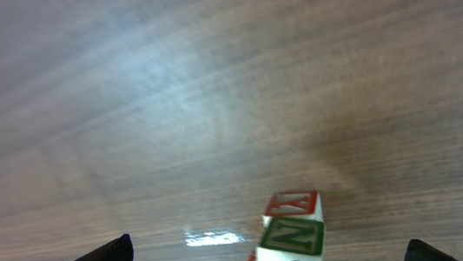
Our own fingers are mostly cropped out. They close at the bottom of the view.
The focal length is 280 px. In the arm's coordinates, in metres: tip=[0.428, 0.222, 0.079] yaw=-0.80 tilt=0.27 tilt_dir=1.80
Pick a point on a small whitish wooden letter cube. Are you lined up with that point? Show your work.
Small whitish wooden letter cube: pixel (291, 244)
Spot straight below the gripper: (301, 164)
Error right in the picture ≈ 0.003 m
Error up in the picture ≈ -0.023 m
Picture right, in the arm's axes = (cos(yaw), sin(yaw)) = (cos(-0.80), sin(-0.80)) = (0.697, -0.717)
Picture up, in the arm's axes = (-sin(yaw), cos(yaw)) = (0.717, 0.697)
Move = error right · picture right + error up · picture up = 0.003 · (0.697, -0.717) + (-0.023) · (0.717, 0.697) = (-0.014, -0.018) m
Target = tip + move = (0.428, 0.222) + (-0.014, -0.018) = (0.414, 0.204) m
Length of the move = √((-0.014)² + (-0.018)²) = 0.023 m
Lined up (within 0.02 m)? 0.023 ≥ 0.02, so no
